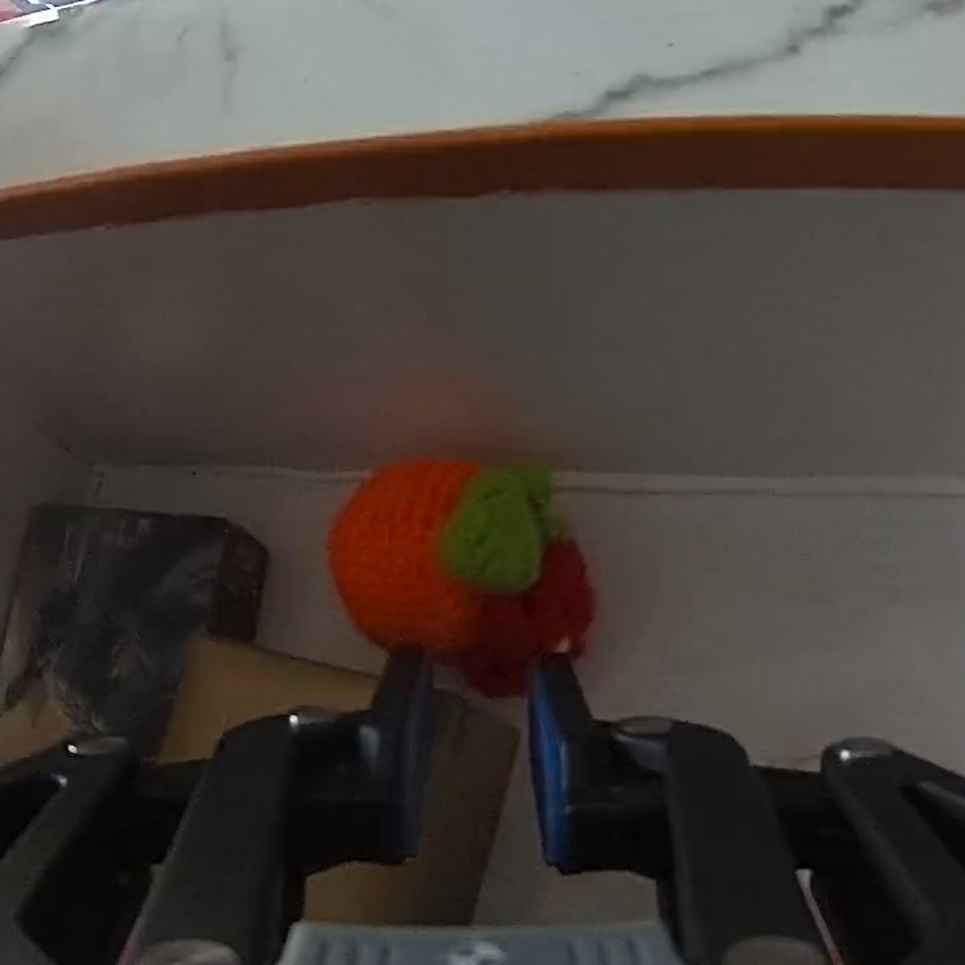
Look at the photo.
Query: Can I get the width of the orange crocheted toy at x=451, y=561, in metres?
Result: 0.049
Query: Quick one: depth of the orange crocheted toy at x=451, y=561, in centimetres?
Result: 17.8
